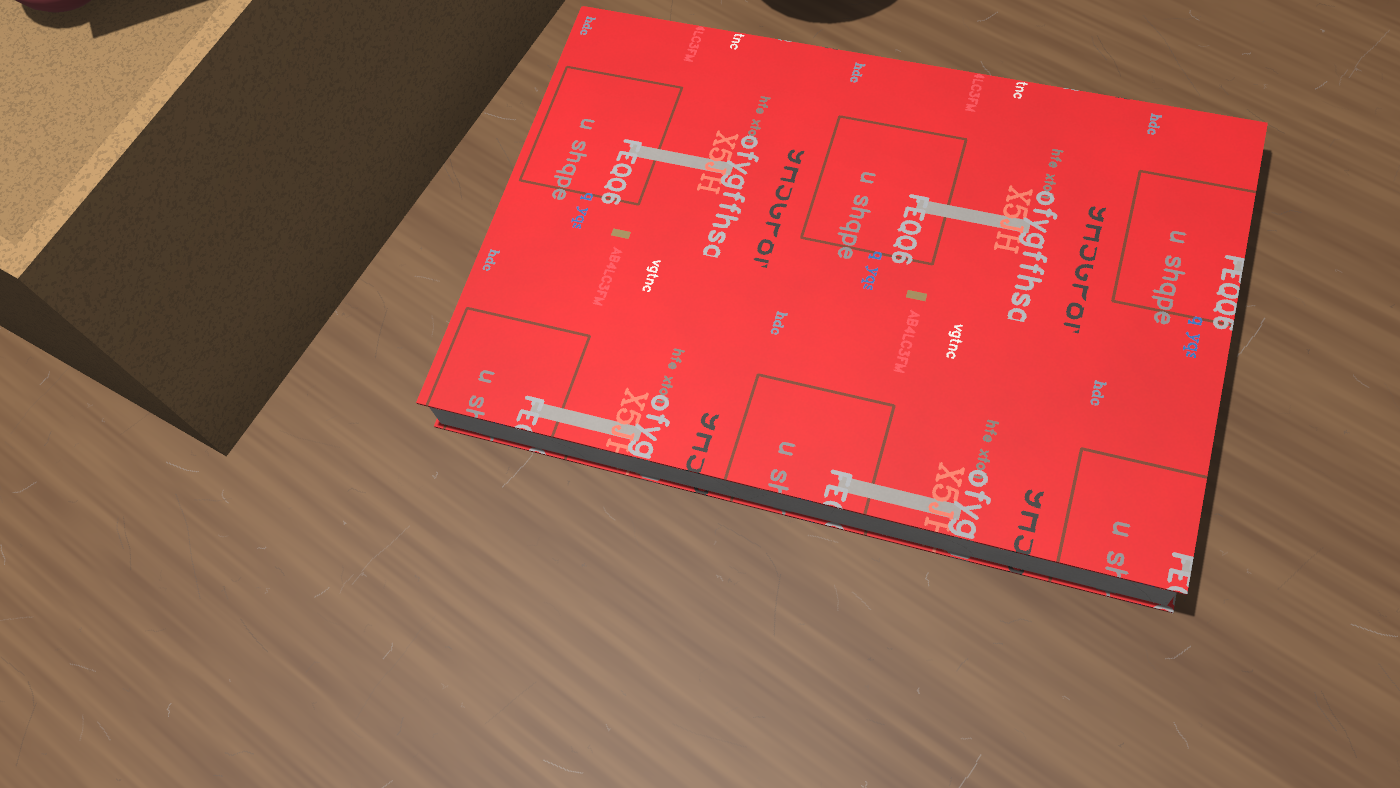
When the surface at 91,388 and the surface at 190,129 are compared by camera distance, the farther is the surface at 91,388.
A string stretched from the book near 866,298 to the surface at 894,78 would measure 8.4cm.
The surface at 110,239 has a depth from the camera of 35.7cm.
